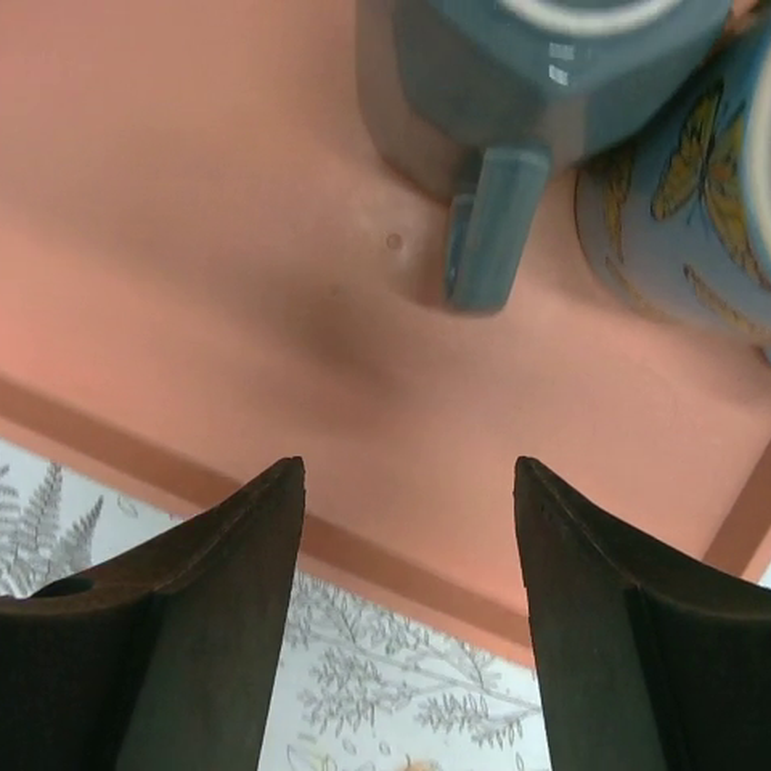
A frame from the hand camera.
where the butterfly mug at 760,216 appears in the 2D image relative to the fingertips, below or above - Above.
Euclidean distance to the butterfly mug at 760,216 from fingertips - 8.9 cm.
